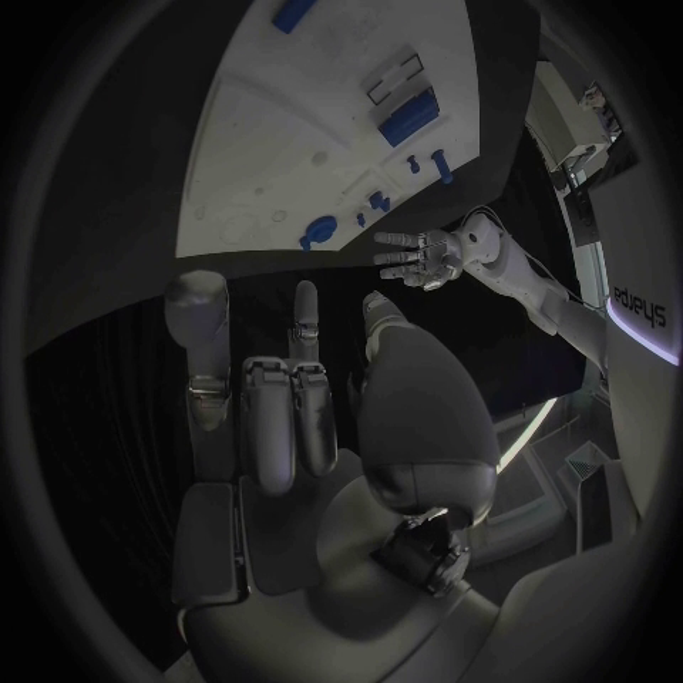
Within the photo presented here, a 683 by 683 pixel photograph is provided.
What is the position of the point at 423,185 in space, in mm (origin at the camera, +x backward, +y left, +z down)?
(-311, -175, -248)

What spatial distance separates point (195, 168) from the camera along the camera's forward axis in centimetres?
12.0

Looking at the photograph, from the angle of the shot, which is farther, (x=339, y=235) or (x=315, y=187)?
(x=339, y=235)

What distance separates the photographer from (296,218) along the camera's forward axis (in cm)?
28.6

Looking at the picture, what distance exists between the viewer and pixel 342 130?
0.16 metres

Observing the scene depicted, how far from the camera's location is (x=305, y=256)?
45.2 centimetres

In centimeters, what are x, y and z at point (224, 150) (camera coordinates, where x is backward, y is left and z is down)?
(-12.2, 10.0, -13.8)

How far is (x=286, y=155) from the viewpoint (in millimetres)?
164

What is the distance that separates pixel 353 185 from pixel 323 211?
0.212ft

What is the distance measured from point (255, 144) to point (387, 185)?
0.23 m

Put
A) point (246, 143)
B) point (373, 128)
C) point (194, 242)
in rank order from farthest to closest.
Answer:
1. point (194, 242)
2. point (373, 128)
3. point (246, 143)

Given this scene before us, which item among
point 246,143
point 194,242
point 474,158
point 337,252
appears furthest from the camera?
point 337,252

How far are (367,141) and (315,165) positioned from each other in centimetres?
6.9

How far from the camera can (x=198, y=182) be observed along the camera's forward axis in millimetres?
135

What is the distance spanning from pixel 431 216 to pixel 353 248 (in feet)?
0.84

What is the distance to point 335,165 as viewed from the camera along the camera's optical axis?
20.7cm

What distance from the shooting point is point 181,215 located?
158 millimetres

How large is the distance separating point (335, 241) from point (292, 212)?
18.8 cm

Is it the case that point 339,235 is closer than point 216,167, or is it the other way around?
point 216,167

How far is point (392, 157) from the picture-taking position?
0.22 meters

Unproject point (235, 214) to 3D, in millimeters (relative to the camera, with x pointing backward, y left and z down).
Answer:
(-207, 128, -131)

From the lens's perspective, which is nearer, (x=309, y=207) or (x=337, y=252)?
(x=309, y=207)

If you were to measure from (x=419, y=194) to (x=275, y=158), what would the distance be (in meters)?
0.32
